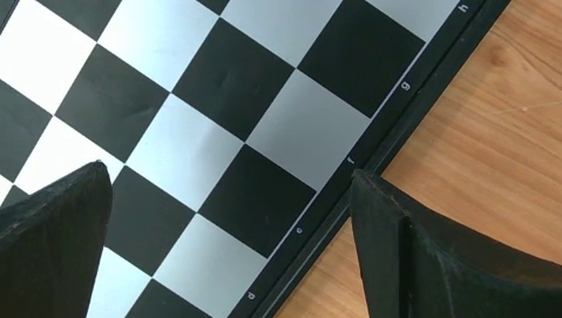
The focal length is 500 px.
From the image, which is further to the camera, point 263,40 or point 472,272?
point 263,40

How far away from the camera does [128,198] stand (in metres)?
0.207

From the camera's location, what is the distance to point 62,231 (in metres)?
0.111

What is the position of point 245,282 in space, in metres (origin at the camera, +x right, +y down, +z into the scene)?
(-0.015, 0.051, 0.214)

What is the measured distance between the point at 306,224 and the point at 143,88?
0.085 metres

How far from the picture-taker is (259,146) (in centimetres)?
20.0

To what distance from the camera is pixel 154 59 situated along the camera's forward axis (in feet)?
0.634

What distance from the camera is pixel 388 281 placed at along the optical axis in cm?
11.1

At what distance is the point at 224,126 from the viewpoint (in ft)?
0.653

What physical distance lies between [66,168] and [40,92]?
1.30 inches

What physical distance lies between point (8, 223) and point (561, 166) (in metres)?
0.210

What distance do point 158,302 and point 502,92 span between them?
16.9 centimetres

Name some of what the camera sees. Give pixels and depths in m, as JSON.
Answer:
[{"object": "board", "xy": [38, 49], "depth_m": 0.193}]

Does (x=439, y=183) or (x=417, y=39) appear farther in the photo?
(x=439, y=183)

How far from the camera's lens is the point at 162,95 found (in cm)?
19.7

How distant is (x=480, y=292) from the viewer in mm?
69

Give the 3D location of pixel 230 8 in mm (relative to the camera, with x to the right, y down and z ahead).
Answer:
(-20, -58, 188)

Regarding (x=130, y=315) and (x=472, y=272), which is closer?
(x=472, y=272)
